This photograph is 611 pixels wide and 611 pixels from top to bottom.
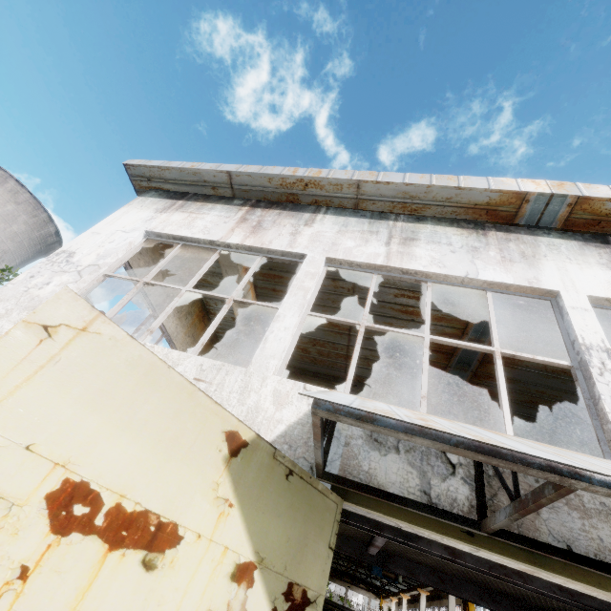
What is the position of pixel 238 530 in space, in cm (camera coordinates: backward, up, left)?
(-200, -147, 44)

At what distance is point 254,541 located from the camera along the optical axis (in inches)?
81.4

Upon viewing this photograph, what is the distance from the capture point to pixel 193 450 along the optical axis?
192 cm

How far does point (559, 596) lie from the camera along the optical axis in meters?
2.67

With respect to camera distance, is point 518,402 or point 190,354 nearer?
point 190,354

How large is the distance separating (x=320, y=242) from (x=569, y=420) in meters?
10.1

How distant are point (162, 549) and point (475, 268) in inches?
216

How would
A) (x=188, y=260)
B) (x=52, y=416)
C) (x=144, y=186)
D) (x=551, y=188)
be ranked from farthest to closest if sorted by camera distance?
(x=188, y=260)
(x=144, y=186)
(x=551, y=188)
(x=52, y=416)

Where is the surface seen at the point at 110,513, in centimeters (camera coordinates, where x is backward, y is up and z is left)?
(-153, -104, 98)

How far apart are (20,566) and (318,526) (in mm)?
1955

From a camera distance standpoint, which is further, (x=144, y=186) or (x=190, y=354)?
(x=144, y=186)

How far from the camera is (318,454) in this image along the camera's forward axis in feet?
8.29

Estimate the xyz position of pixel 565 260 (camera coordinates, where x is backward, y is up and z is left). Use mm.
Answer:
(-5262, 781, -4481)

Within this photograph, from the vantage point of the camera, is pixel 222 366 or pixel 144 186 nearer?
pixel 222 366

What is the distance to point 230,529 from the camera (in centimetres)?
197

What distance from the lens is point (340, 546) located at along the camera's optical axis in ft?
15.0

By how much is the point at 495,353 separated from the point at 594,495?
1.75 m

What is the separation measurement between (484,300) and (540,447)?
6.09 meters

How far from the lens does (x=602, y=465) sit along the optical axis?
2.05 metres

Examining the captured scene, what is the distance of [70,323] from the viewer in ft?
5.27

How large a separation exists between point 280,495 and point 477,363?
885 centimetres

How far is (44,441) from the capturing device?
1.41 m

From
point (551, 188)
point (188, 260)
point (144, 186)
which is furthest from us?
point (188, 260)
